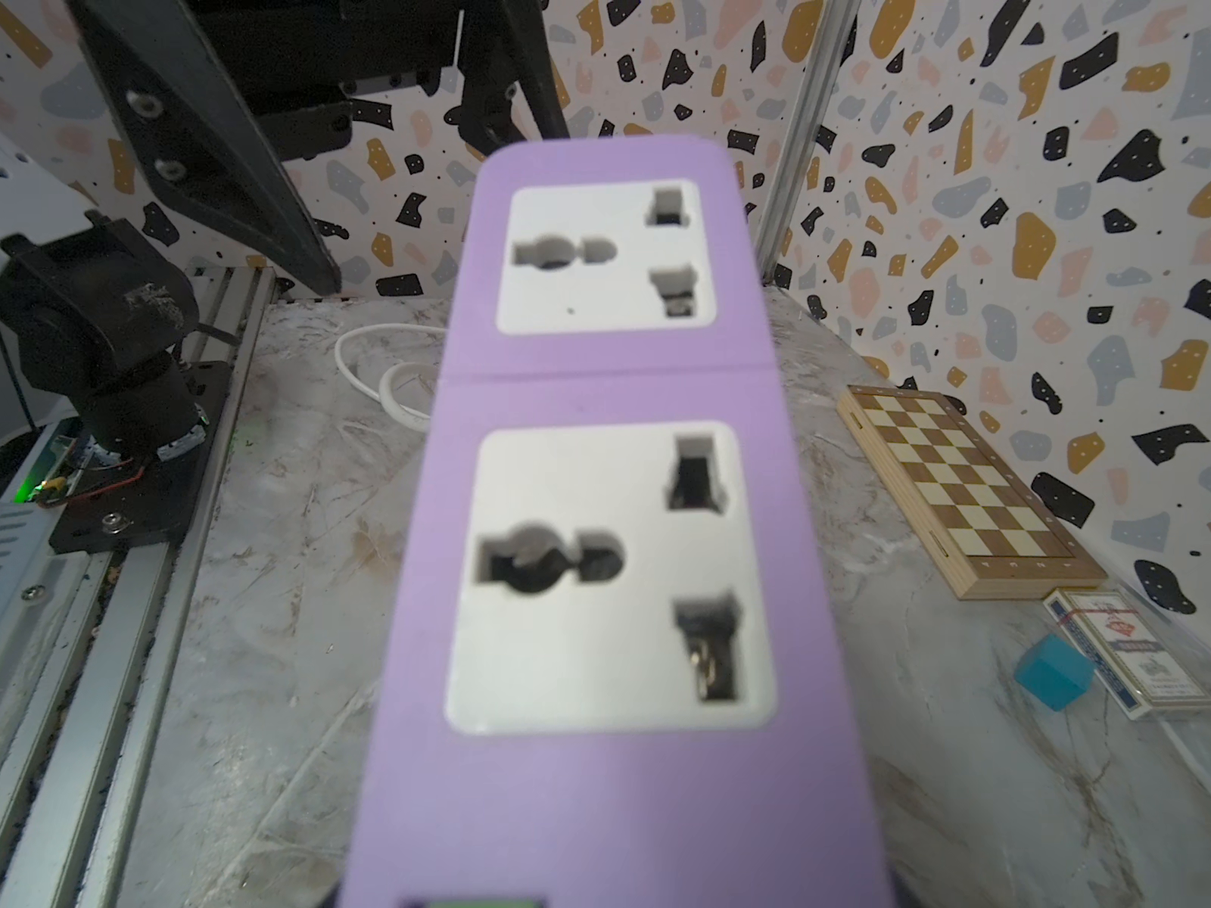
the white plug at (611,613) width across:
1.3 inches
the white plug at (611,613) depth:
2.1 inches
